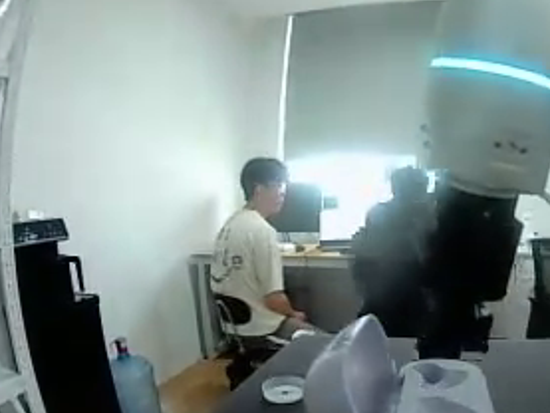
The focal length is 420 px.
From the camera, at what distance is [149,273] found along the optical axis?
2309 millimetres

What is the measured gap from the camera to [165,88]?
2453 millimetres

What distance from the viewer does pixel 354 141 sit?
113.65 inches

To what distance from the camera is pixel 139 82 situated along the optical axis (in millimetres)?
2268

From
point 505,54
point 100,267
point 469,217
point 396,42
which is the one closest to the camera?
point 505,54

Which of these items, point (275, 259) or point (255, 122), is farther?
point (255, 122)

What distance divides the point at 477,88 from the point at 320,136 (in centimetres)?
283.1

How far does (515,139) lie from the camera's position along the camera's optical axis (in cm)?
21.6

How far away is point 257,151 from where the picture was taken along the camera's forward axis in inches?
127.99

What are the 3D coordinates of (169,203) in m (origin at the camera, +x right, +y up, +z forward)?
(-0.647, 0.035, 2.494)

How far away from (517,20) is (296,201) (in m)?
2.459

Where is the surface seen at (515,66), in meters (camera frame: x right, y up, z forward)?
(0.131, 0.088, 0.206)

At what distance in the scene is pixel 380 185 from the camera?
2.781 metres

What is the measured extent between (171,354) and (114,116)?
1.370 metres

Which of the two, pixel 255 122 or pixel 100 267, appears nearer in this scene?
pixel 100 267

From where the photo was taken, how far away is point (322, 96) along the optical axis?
301.8 centimetres

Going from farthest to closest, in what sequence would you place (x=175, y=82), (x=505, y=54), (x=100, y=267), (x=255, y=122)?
1. (x=255, y=122)
2. (x=175, y=82)
3. (x=100, y=267)
4. (x=505, y=54)

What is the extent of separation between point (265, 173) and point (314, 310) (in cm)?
88.4

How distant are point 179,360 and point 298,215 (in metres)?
1.165

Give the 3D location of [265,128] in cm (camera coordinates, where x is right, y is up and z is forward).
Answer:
(-10.0, 59.9, 322.8)

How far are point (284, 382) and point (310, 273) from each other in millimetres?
1830

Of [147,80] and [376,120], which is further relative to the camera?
[376,120]

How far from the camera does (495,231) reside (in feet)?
0.816
